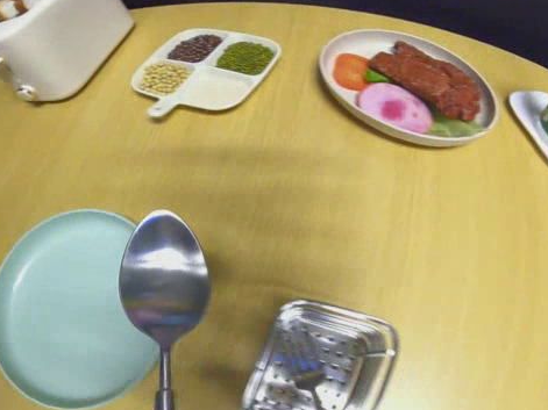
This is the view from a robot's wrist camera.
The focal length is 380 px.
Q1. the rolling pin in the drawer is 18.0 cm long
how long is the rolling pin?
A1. 18.0 cm

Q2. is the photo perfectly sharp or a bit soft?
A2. a bit soft and grainy

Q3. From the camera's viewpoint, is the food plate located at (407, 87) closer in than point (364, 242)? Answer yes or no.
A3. No

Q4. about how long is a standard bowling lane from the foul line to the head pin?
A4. it's about 60 feet, or roughly 18.3 meters.

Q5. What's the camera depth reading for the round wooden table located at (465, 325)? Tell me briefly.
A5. Somewhere near 27.4 centimeters.

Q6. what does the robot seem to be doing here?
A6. using a spoon at a table of food

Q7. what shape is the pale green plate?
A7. round

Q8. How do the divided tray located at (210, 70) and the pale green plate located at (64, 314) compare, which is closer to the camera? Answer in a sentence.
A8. The pale green plate sits closer.

